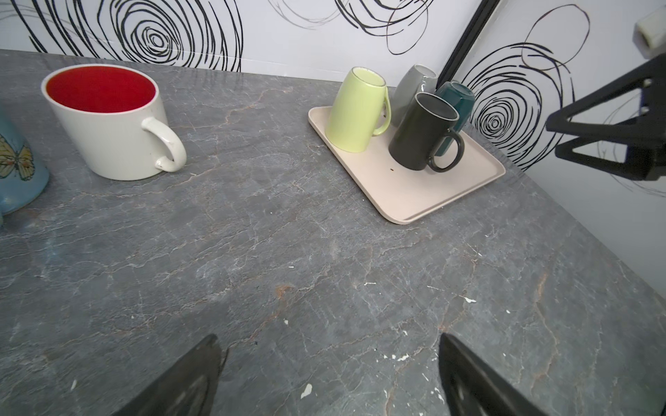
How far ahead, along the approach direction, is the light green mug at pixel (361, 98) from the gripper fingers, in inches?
12.6
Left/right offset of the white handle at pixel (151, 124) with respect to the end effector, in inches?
left by 6.9
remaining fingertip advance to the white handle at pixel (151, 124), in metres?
0.176
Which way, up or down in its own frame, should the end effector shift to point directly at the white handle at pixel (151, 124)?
up
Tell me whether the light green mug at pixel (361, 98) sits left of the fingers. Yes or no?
No
